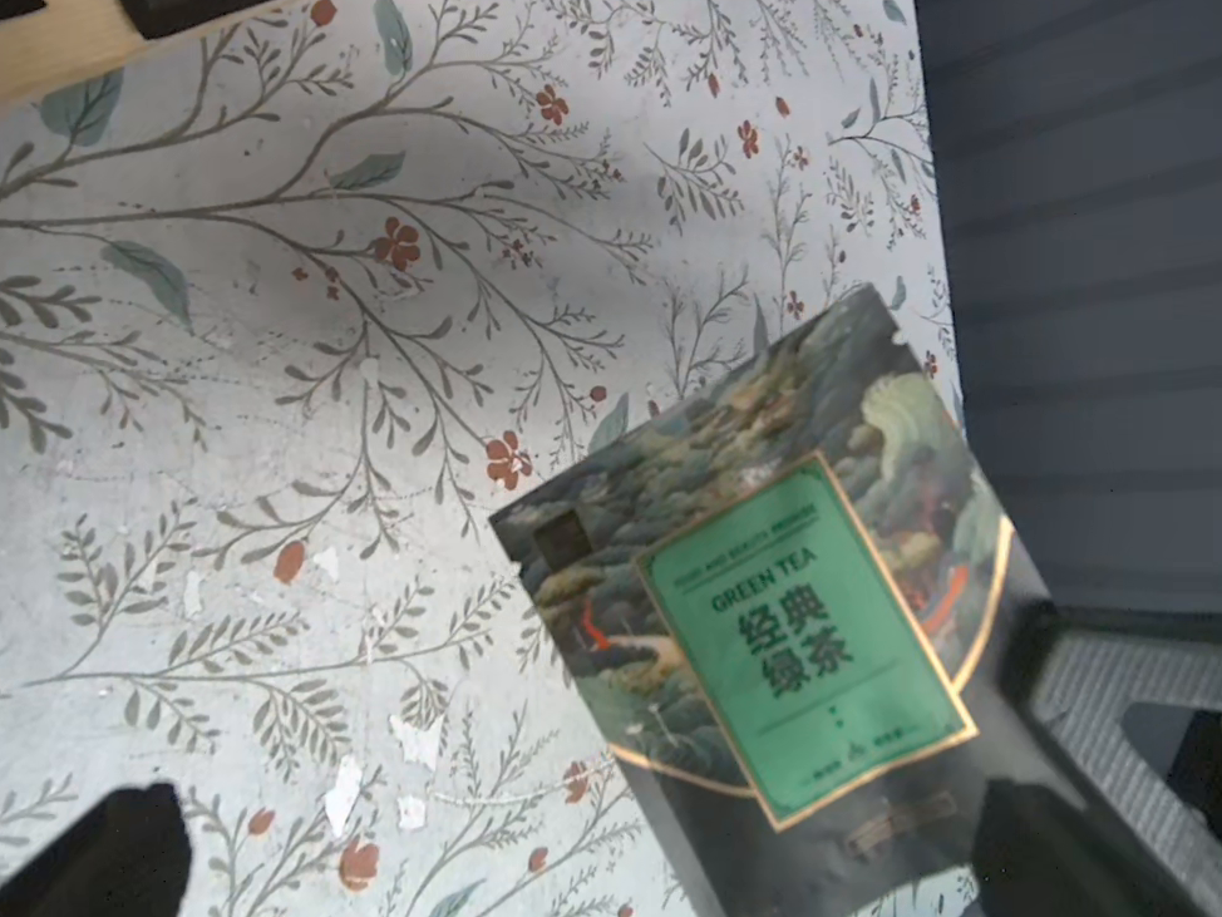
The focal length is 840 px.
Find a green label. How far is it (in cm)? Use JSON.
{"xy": [792, 624], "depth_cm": 14.1}
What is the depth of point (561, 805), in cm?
28.0
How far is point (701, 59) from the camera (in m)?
0.387
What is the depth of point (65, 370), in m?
0.197
